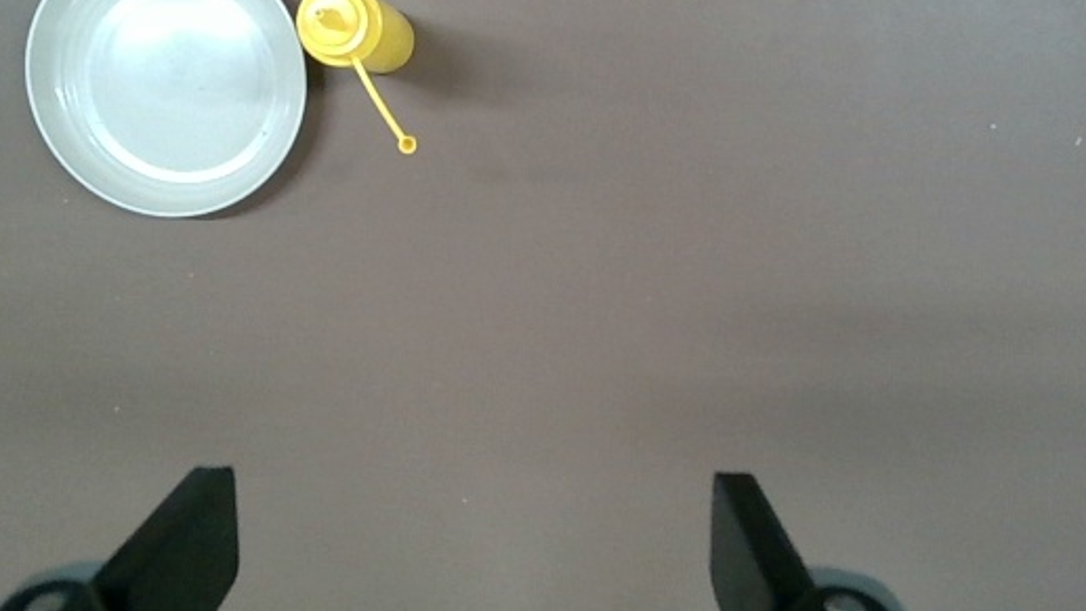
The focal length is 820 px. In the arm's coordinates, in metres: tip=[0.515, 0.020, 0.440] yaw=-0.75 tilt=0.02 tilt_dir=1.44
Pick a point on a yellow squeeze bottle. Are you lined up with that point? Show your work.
Yellow squeeze bottle: at (349, 28)
Where the gripper would land: (522, 217)
Offset right in the image ~ -0.090 m
Offset up in the image ~ 0.124 m
Image right, in the arm's axes = (cos(yaw), sin(yaw)) = (cos(-0.75), sin(-0.75)) = (0.732, -0.682)
Image up, in the arm's axes = (-sin(yaw), cos(yaw)) = (0.682, 0.732)
Move = offset right * image right + offset up * image up = -0.090 * (0.732, -0.682) + 0.124 * (0.682, 0.732) = (0.019, 0.152) m
New position = tip + move = (0.515, 0.020) + (0.019, 0.152) = (0.534, 0.172) m
Length of the move = sqrt(0.019**2 + 0.152**2) = 0.153 m
Lined up (within 0.02 m)? 0.153 >= 0.02, so no
